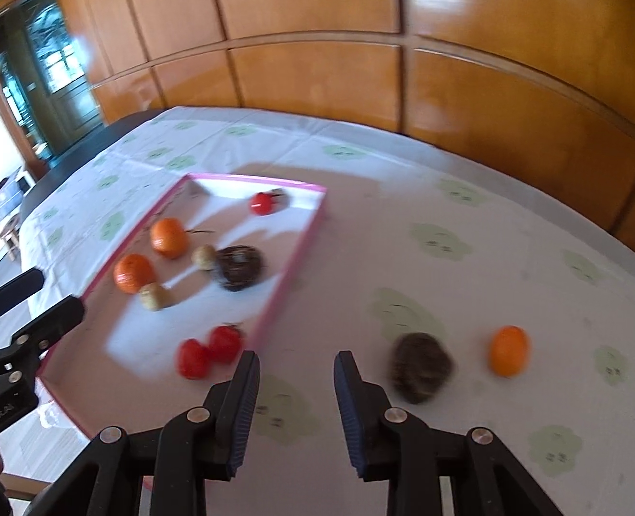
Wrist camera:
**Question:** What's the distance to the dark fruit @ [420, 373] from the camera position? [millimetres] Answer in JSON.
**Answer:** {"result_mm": 173}

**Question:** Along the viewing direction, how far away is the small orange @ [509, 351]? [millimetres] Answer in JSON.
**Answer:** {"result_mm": 176}

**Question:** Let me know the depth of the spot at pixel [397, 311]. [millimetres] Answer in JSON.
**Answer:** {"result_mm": 233}

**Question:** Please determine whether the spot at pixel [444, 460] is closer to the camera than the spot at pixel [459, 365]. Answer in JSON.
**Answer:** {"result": true}

